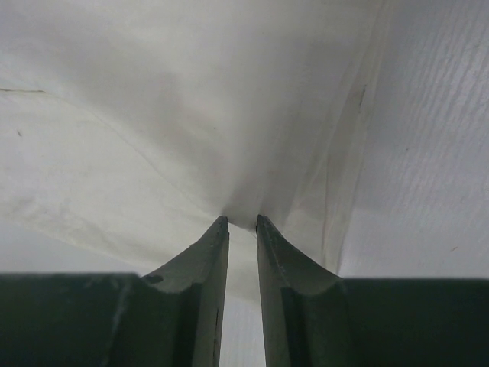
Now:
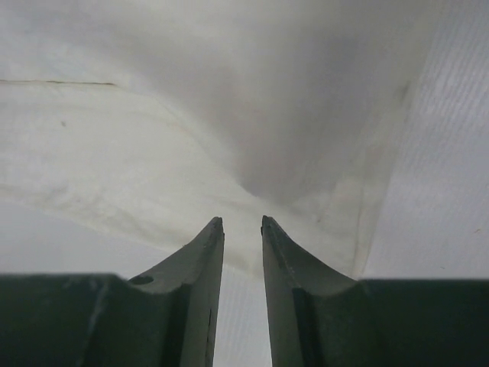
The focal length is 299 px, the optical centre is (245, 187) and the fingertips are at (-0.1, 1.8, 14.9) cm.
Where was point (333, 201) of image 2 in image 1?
[295, 217]
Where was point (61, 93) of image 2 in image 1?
[11, 102]
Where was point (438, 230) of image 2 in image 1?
[412, 248]
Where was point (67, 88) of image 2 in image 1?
[16, 96]
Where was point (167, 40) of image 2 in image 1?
[105, 44]
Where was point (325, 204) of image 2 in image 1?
[287, 220]
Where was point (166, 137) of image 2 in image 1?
[119, 148]
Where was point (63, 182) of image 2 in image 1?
[28, 193]
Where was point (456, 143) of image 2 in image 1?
[426, 151]
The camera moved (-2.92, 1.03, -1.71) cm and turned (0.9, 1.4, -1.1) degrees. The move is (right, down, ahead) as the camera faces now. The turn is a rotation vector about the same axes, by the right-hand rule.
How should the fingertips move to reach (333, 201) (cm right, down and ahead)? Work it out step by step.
Match in image 1: (295, 217)
Lens distortion: small
Without the rotation = (295, 217) rotated by (-0.9, -1.4, 1.1) degrees = (287, 223)
Disparity in x = 287 − 333 = -46 px
Pixels from centre = 287 − 245 = 42 px
Depth = (focal length × move right − pixels from centre × move ahead) / disparity = (299 × (-2.92) − 42 × (-1.71)) / (-46) = (-873.08 − (-71.82)) / (-46) = -801.26 / (-46) = 17.4 cm
Right of the camera = (x − centre x) × depth / focal length = (333 − 245) × 17.4 / 299 = 5.1 cm
Down from the camera = (y − centre y) × depth / focal length = (201 − 187) × 17.4 / 299 = 0.8 cm
From the fingertips = (right, down, depth) − fingertips = (5.1, 0.8, 17.4) − (-0.1, 1.8, 14.9) = (5.2, -1.0, 2.5) cm
Between the fingers? no
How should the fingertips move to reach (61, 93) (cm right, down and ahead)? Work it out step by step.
Match in image 1: (11, 102)
Lens distortion: small
Without the rotation = (11, 102) rotated by (-0.9, -1.4, 1.1) degrees = (2, 101)
Disparity in x = 2 − 61 = -59 px
Pixels from centre = 2 − 245 = -243 px
Depth = (focal length × move right − pixels from centre × move ahead) / disparity = (299 × (-2.92) − (-243) × (-1.71)) / (-59) = (-873.08 − 415.53) / (-59) = -1288.61 / (-59) = 21.8 cm
Right of the camera ≈ -13.5 cm
Down from the camera ≈ -7.0 cm
From the fingertips = (right, down, depth) − fingertips = (-13.5, -7.0, 21.8) − (-0.1, 1.8, 14.9) = (-13.4, -8.8, 6.9) cm
Between the fingers? no
